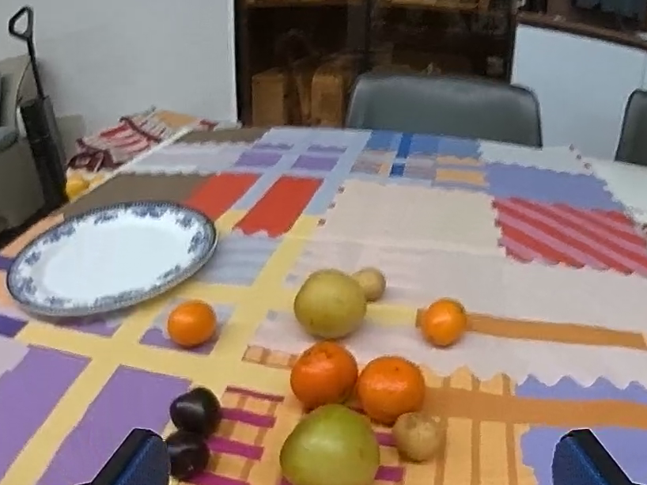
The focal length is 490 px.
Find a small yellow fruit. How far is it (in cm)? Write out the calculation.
Position in the image: (417, 436)
Edges: (392, 437), (444, 437)
Apparent size = 444 − 392 = 52 px
Actual size ≈ 2.8 cm
Depth = focal length × actual size ÷ apparent size = 490 × 2.8 ÷ 52 = 26.4 cm
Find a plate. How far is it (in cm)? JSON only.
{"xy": [114, 257], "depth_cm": 43.7}
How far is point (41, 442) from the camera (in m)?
0.249
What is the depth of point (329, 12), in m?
1.377
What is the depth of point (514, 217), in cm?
55.2
